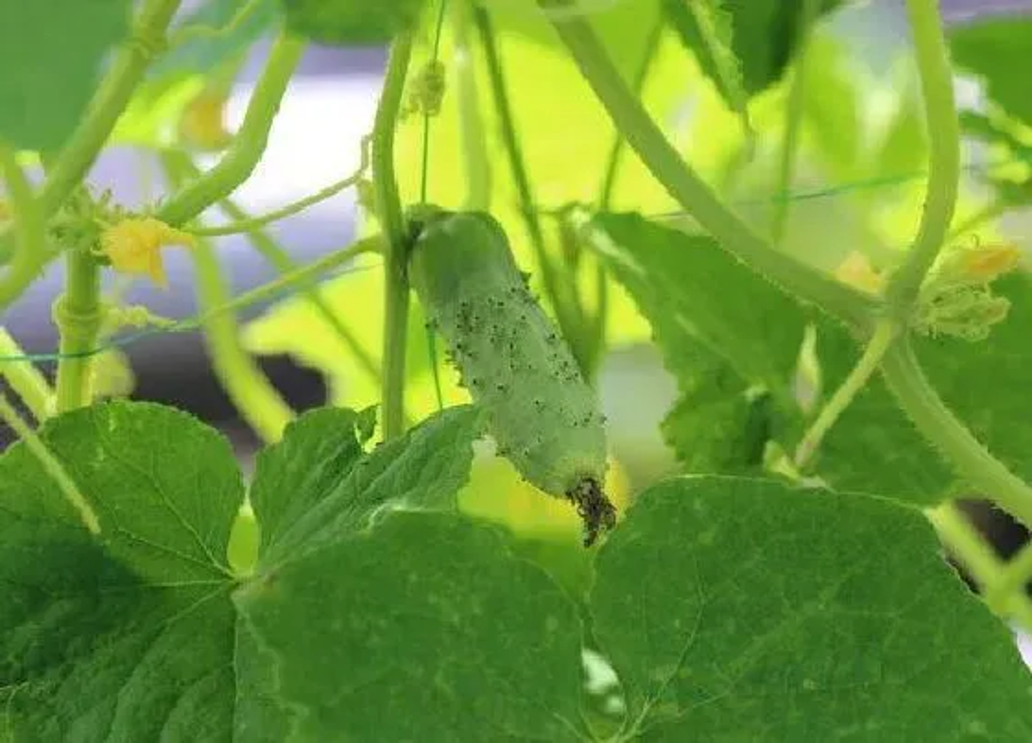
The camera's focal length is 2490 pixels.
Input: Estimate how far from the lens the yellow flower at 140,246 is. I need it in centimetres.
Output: It's 67.6 cm away.
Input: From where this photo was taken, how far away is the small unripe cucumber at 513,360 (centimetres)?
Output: I'd estimate 70.1 cm.
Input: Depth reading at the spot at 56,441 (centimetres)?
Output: Approximately 70.9 cm.
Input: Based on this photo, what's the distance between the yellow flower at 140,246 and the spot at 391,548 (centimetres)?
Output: It's about 13.6 cm.
